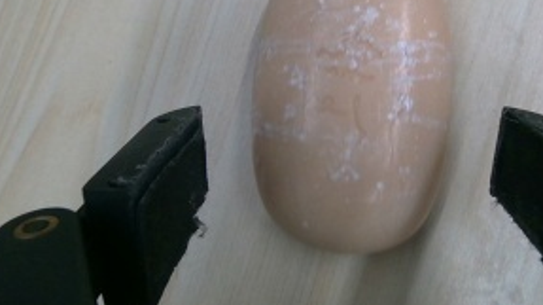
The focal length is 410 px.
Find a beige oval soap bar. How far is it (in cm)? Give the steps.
Location: (350, 86)
Endpoints: (254, 98), (447, 98)
Size in pixels = 447 - 254 = 193 px
Actual size ≈ 5.5 cm
Depth = focal length × actual size / size in pixels = 410 × 5.5 / 193 = 11.7 cm
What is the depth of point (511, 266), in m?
0.13
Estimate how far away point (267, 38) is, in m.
0.12
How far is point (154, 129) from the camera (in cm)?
8.4
